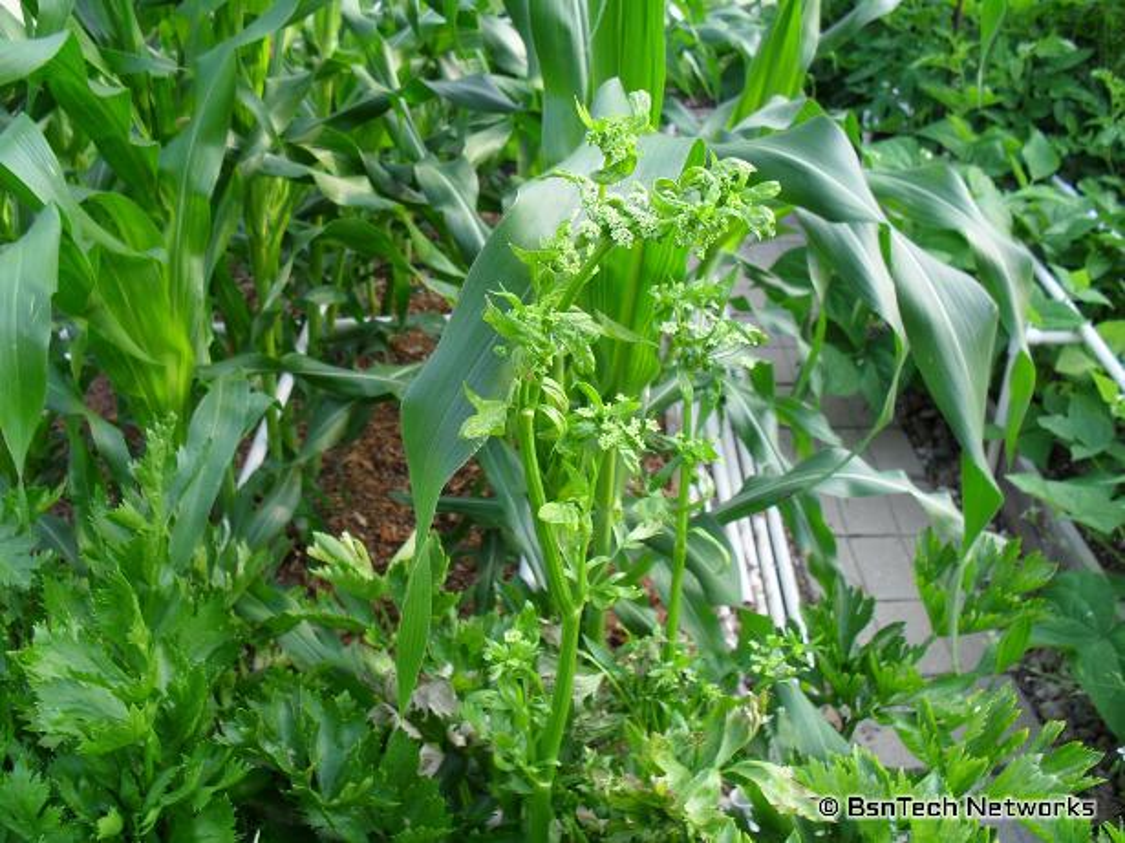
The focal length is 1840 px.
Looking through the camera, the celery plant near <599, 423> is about 1705mm away.
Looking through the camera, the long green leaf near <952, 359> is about 2006mm away.
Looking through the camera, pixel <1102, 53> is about 4322mm away.
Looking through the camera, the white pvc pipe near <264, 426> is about 3221mm away.
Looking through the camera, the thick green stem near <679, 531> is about 1961mm away.
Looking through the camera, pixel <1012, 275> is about 2216mm away.
